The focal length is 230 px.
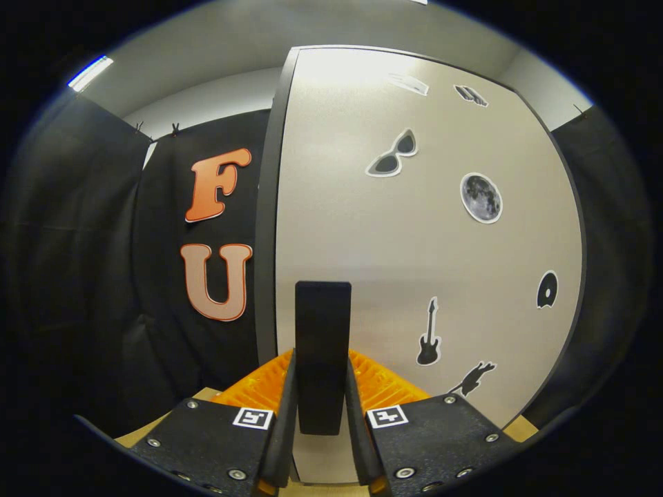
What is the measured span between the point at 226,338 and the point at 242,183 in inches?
24.55

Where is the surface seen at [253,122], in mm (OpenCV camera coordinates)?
(-322, -618, 779)

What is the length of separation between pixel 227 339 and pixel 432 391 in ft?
2.325

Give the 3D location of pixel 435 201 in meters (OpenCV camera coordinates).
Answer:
(0.079, -0.041, 0.157)

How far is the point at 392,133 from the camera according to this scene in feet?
0.533

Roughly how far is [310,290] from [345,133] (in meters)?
0.144

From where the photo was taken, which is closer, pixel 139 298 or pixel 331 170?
pixel 331 170

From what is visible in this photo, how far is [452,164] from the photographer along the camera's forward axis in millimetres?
158

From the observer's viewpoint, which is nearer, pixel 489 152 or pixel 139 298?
pixel 489 152

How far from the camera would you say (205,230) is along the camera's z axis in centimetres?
70.6

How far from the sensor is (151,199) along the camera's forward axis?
739mm

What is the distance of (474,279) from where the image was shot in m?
0.151

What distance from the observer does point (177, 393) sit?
23.39 inches

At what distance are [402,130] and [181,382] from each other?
1.122 metres

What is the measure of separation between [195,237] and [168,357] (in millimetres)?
590

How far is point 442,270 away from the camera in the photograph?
152 mm

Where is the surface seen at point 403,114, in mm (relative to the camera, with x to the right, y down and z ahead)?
(67, -139, 164)

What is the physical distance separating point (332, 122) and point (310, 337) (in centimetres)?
18.7

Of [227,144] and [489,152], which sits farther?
[227,144]

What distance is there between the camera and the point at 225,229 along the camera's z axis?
69.9 cm

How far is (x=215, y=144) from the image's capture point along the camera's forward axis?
0.777 meters
